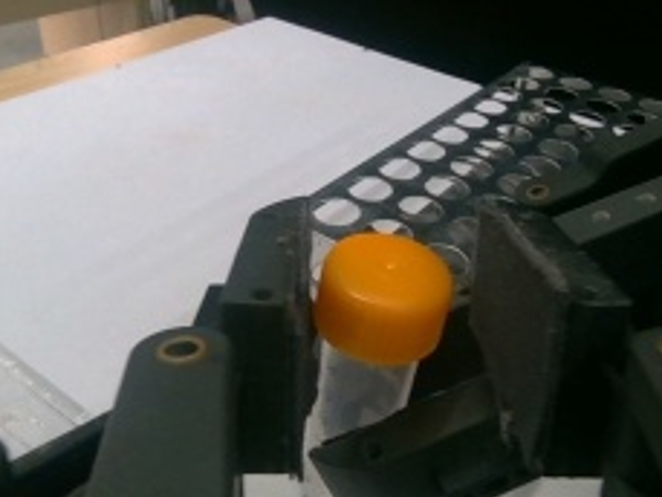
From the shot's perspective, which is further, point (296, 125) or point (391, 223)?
point (296, 125)

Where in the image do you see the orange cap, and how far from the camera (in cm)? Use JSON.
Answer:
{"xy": [383, 296], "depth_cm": 9.6}

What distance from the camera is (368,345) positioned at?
9.7 centimetres

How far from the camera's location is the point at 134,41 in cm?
63.6

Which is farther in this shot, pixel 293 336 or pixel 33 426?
pixel 33 426

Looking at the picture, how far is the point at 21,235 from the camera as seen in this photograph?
1.112ft

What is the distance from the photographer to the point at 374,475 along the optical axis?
10.4 cm

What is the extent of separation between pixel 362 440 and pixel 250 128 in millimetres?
377

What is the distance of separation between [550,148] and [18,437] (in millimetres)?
254

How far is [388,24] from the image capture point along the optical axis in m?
1.286

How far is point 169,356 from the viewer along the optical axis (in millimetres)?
70

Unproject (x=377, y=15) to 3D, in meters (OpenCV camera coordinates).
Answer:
(0.096, -0.484, 1.300)

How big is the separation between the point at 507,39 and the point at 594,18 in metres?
0.160

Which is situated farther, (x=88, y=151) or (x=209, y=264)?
(x=88, y=151)

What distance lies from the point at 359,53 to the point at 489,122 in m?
0.302

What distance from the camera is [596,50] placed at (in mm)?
1011

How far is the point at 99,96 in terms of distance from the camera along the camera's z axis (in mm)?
479

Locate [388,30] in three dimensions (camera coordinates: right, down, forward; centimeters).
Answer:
(11.9, -45.2, 129.3)
